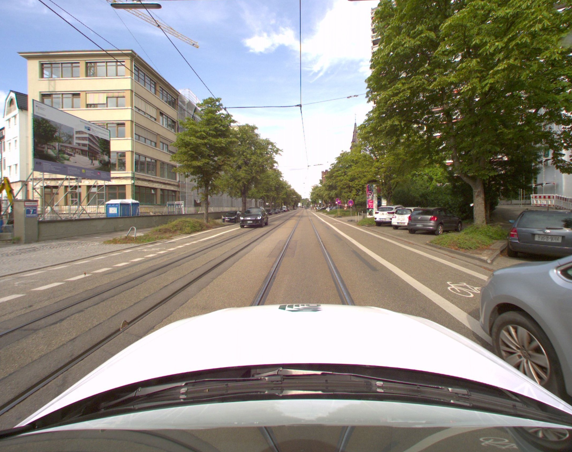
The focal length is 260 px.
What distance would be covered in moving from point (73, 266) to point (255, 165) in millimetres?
26778

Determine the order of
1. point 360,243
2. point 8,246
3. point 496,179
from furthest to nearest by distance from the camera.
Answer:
point 496,179 → point 8,246 → point 360,243

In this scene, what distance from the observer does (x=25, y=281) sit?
246 inches

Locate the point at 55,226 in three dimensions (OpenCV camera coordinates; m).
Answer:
(-11.70, -0.04, 13.71)

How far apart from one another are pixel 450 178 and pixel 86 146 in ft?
79.4

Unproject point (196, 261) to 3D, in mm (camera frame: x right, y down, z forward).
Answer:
(-2567, 992, 7706)

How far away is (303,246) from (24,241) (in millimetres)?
12640

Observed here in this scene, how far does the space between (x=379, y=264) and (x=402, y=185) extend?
872 inches

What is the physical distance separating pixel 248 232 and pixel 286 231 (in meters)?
2.46

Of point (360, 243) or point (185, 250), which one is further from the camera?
point (360, 243)

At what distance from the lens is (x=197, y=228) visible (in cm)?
1921

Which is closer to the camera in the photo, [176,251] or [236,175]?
[176,251]

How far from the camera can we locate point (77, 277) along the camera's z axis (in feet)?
21.0

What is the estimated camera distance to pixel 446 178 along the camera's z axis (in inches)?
711

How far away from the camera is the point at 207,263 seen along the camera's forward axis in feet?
24.2

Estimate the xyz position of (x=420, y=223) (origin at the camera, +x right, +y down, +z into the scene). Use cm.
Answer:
(708, -14, 1321)

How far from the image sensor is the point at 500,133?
11.7 metres

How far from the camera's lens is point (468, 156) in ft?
47.9

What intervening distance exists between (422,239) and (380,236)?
2.11m

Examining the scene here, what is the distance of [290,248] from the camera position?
9.64 m

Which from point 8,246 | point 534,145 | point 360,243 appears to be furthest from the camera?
point 534,145

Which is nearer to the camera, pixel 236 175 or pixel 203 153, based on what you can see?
pixel 203 153

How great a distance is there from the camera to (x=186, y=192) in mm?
44445
